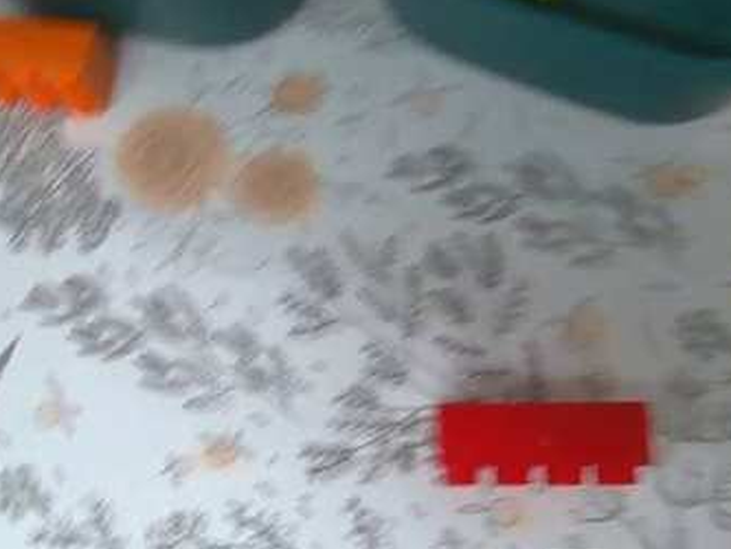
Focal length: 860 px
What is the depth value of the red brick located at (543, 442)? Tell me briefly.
26.3 cm, roughly.
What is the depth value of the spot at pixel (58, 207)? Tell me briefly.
31.4 cm, roughly.
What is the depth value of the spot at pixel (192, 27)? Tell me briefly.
30.0 cm, roughly.
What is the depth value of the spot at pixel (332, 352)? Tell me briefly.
30.1 cm, roughly.
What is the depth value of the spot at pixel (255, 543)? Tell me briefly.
28.4 cm, roughly.
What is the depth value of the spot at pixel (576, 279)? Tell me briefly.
30.8 cm, roughly.
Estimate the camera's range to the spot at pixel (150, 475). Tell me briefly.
Approximately 29.0 cm.
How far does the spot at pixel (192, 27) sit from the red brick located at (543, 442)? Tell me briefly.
approx 18.3 cm
